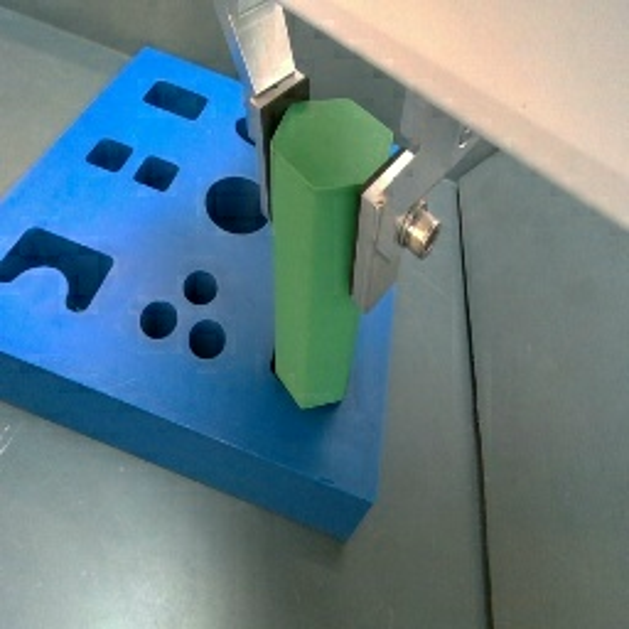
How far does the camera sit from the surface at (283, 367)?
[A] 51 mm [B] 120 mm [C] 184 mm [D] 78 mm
C
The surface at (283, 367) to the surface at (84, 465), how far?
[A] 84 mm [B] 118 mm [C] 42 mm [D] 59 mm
B
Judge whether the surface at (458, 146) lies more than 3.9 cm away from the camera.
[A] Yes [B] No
A
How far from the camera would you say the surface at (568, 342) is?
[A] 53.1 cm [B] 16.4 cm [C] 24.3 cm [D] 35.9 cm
C
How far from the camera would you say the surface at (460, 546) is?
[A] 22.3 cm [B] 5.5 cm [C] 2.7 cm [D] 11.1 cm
A
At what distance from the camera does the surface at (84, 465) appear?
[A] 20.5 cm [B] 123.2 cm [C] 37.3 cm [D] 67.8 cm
A
